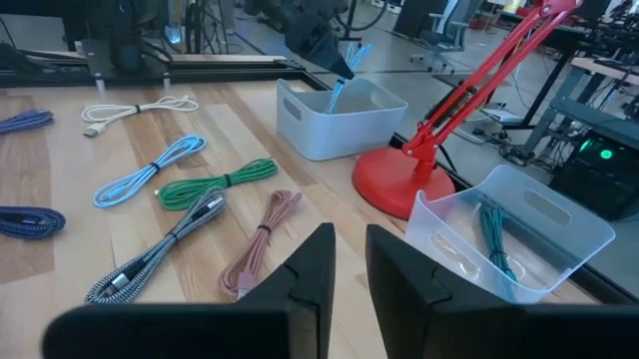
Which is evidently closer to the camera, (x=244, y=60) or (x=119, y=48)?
(x=119, y=48)

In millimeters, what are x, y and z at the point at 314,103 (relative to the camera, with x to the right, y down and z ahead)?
(-10, -140, 584)

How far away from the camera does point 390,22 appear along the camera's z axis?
19.239ft

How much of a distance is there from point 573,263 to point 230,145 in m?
0.47

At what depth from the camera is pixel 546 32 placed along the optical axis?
1.196ft

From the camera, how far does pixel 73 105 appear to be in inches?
19.92

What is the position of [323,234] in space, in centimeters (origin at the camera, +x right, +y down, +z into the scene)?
(0.1, 1.5, 9.6)

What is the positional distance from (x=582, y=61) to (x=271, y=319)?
372.0 cm

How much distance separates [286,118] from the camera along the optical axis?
51.5 centimetres

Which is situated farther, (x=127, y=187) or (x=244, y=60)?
(x=244, y=60)

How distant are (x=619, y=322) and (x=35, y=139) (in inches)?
22.12

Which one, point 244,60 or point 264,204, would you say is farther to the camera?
point 244,60

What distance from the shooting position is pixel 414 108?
348.7 centimetres

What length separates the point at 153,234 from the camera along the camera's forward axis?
329 mm

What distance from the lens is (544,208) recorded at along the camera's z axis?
1.322 ft

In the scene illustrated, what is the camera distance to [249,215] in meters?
0.38

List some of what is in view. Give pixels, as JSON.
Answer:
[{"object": "teal cable", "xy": [494, 234]}]

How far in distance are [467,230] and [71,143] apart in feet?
1.74
